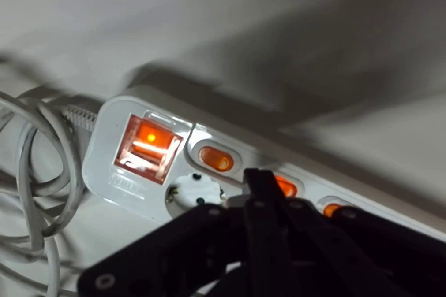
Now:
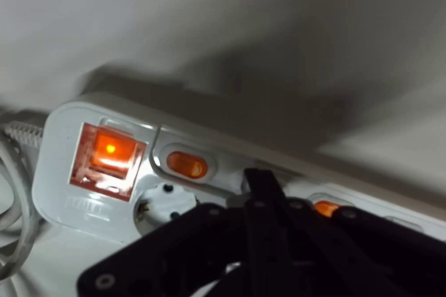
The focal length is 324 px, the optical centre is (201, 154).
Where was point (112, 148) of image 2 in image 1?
[153, 137]
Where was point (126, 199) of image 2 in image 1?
[160, 182]
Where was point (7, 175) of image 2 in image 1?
[61, 150]
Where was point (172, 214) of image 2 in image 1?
[198, 199]
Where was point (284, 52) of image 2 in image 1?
[315, 64]
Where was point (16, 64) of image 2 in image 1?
[75, 54]
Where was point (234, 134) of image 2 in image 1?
[260, 133]
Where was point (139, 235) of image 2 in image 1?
[167, 214]
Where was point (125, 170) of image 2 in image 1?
[161, 157]
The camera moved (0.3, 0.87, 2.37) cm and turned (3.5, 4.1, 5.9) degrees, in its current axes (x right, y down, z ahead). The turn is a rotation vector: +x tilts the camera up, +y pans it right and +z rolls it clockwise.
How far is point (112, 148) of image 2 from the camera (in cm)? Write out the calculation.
Match in image 1: (153, 137)
Lens distortion: small
Without the rotation = (153, 137) rotated by (-3.5, -4.1, -5.9) degrees = (129, 163)
Disparity in x = 129 − 112 = 17 px
Pixels from centre = 129 − 201 = -72 px
Depth = (focal length × move right − pixels from centre × move ahead) ÷ disparity = (324 × 0.3 − (-72) × 2.37) ÷ 17 = (97.2 − (-170.64)) ÷ 17 = 267.84 ÷ 17 = 15.8 cm
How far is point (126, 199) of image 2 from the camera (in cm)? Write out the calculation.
Match in image 1: (160, 182)
Lens distortion: small
Without the rotation = (160, 182) rotated by (-3.5, -4.1, -5.9) degrees = (140, 208)
Disparity in x = 140 − 126 = 14 px
Pixels from centre = 140 − 201 = -61 px
Depth = (focal length × move right − pixels from centre × move ahead) ÷ disparity = (324 × 0.3 − (-61) × 2.37) ÷ 14 = (97.2 − (-144.57)) ÷ 14 = 241.77 ÷ 14 = 17.3 cm
